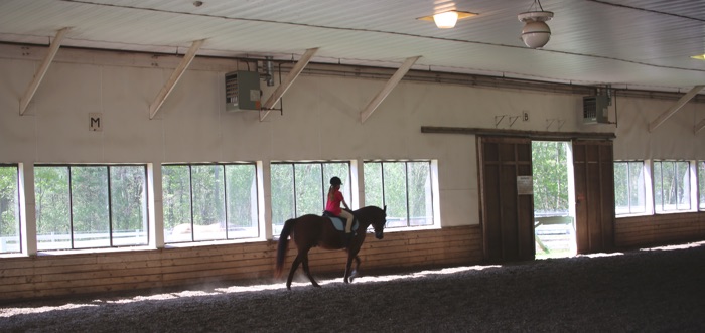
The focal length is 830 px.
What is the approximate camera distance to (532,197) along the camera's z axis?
17.4 metres

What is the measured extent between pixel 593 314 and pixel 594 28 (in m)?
4.47

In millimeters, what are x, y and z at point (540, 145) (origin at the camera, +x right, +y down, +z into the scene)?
(7558, -851, 33281)

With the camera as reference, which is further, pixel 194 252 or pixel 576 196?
pixel 576 196

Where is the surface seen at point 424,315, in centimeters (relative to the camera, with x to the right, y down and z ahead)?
(76, 157, 869)

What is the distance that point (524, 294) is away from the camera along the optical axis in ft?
33.5

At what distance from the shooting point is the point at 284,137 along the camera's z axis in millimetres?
13672

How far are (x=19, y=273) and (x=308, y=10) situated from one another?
17.4 feet

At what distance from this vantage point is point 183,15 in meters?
9.70

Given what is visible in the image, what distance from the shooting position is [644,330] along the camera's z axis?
24.3 feet

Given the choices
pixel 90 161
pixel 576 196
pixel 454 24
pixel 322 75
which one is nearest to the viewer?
pixel 454 24

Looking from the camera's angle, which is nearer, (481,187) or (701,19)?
(701,19)

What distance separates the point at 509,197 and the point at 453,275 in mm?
4192

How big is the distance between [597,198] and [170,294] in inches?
434

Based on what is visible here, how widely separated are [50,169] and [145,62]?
208 centimetres

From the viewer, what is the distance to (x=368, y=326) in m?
8.10

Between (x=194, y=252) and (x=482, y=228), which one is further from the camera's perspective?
(x=482, y=228)

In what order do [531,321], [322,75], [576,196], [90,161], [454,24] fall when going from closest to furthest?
1. [531,321]
2. [454,24]
3. [90,161]
4. [322,75]
5. [576,196]

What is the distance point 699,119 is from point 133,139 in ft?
50.7

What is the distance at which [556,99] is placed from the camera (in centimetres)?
1802

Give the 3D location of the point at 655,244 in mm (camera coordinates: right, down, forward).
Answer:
(7187, 1865, 19641)

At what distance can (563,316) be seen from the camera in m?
8.30

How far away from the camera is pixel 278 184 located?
13797 millimetres
